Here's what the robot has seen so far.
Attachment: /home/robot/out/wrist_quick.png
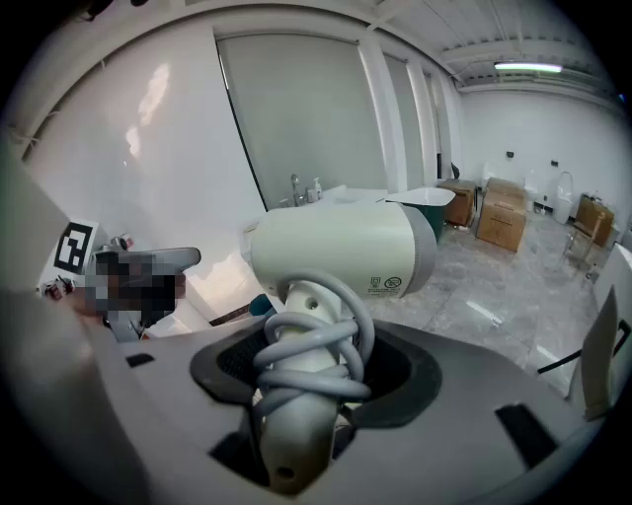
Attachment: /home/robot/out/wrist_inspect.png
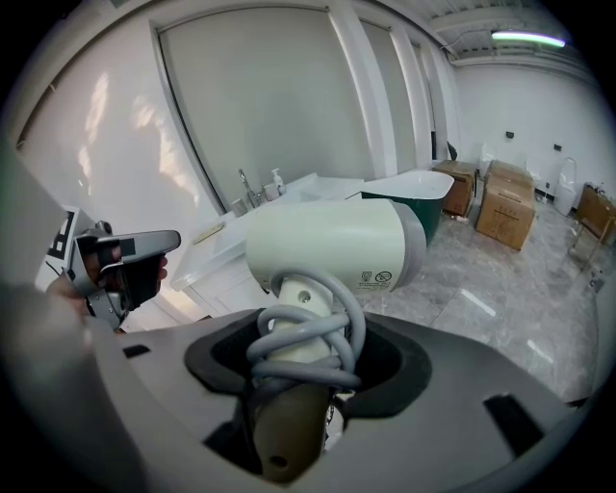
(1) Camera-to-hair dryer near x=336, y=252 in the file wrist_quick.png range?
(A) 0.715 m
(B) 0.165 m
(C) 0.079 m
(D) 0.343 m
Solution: C
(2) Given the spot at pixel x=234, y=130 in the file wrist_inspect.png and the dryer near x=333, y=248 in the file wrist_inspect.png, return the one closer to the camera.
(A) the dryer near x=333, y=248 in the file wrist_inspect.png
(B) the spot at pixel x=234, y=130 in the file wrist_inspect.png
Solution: A
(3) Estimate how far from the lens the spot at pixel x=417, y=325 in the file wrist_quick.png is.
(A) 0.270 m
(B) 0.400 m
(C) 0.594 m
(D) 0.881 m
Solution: D
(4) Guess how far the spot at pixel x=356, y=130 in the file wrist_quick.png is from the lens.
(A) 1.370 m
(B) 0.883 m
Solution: A
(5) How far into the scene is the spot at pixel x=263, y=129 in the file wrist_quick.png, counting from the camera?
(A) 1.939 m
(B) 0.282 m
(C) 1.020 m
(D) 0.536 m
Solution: C
